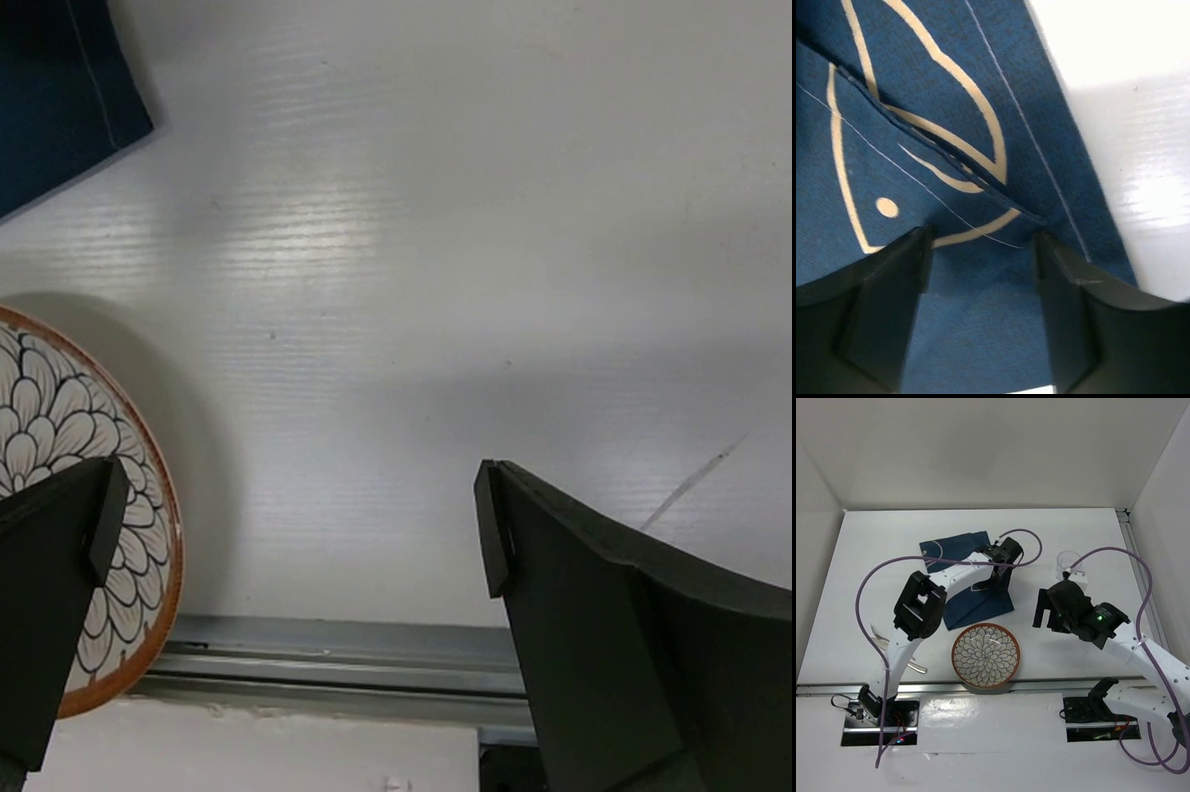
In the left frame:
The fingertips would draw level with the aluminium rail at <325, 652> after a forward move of 0.02m.
